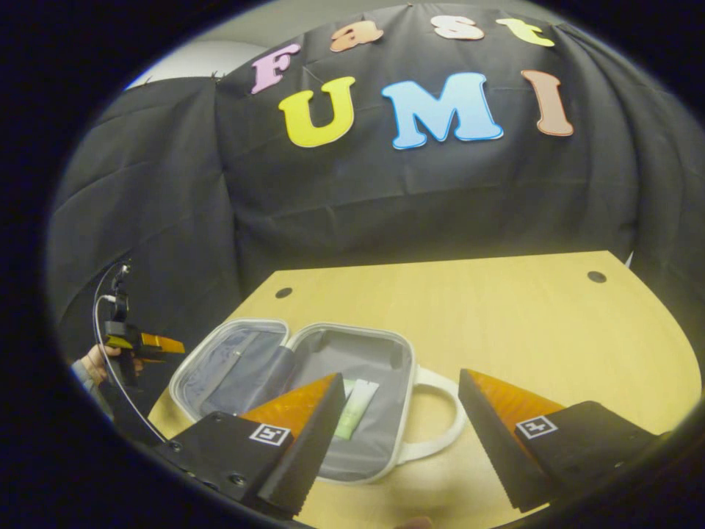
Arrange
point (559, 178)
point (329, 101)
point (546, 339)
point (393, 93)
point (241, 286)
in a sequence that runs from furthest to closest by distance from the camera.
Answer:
1. point (241, 286)
2. point (329, 101)
3. point (393, 93)
4. point (559, 178)
5. point (546, 339)

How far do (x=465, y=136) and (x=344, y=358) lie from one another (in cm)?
72.3

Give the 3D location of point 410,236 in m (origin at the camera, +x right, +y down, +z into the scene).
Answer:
(0.187, -0.104, 0.749)

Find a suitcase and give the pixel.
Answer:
[396,411]

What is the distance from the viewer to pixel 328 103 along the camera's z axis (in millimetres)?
652

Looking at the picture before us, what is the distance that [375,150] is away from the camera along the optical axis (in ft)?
2.20

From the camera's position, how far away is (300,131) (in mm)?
732

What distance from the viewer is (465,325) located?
1.221 ft

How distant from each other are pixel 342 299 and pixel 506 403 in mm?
500

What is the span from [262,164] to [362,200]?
0.47m

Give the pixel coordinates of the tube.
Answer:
(356, 404)

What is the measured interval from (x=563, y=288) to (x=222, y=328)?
756 millimetres

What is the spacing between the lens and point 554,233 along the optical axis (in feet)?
1.76

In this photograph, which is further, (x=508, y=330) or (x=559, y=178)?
(x=559, y=178)

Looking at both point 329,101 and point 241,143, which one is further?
point 241,143

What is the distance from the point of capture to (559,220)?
512mm

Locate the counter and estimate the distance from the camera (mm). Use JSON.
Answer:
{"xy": [529, 323], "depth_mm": 316}

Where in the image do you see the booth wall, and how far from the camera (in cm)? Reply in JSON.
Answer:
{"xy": [404, 198], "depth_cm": 70.3}

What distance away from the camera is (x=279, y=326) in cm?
42.5

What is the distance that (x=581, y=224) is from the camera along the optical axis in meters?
0.48

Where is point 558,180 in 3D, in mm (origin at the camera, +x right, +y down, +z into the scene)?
(605, -307, 464)
